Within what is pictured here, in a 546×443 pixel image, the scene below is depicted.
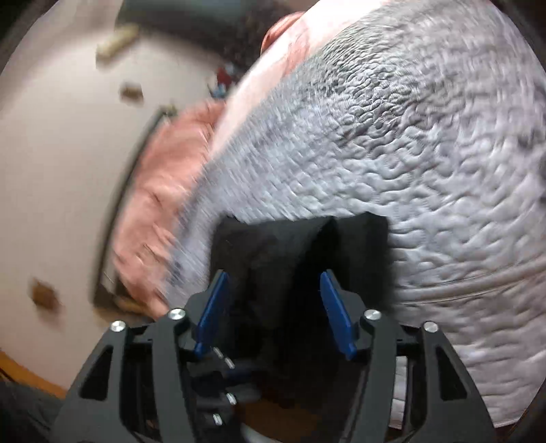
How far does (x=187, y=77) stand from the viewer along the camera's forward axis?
6.864 feet

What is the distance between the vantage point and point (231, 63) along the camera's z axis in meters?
2.48

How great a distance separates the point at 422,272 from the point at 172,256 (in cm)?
96.4

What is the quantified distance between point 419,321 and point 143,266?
1037mm

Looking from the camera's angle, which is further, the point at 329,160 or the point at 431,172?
the point at 329,160

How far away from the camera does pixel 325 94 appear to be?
12.34 inches

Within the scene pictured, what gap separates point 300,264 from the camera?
184 mm

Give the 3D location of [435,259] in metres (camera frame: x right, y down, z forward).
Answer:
(0.124, 0.028, 0.124)

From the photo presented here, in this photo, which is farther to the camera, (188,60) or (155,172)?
(188,60)

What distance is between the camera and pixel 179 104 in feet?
6.35

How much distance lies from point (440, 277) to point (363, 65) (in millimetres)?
318

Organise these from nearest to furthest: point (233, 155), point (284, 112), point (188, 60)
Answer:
point (284, 112) < point (233, 155) < point (188, 60)

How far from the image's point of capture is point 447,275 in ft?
0.36

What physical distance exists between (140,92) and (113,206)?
1.40 metres

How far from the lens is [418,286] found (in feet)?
0.43

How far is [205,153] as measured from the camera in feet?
4.06

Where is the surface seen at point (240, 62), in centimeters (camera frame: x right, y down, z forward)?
(-51.7, -245.5, 246.3)
